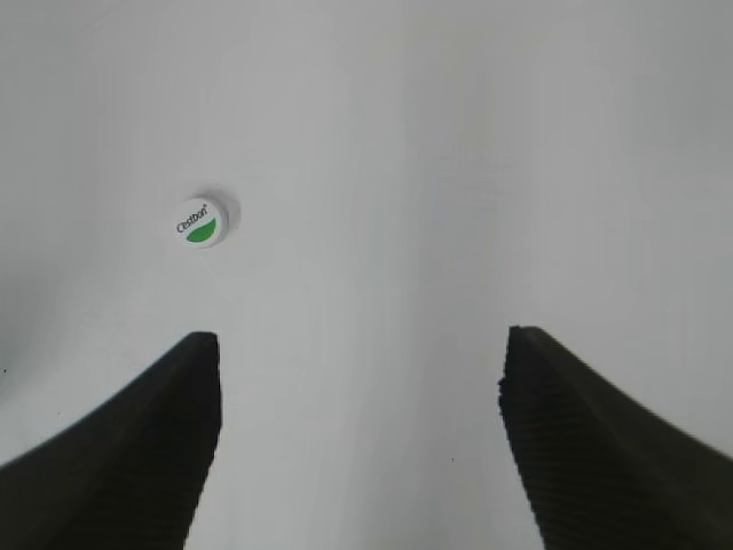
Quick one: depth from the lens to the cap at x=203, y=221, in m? Roughly 0.336 meters.
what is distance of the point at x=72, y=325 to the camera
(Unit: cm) Roughly 35.5 centimeters.
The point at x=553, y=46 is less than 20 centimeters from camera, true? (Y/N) N.
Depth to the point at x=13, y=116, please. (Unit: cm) Roughly 34.5 centimeters.
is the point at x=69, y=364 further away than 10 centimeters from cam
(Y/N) Y.
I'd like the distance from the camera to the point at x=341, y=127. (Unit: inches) Roughly 13.4 inches.
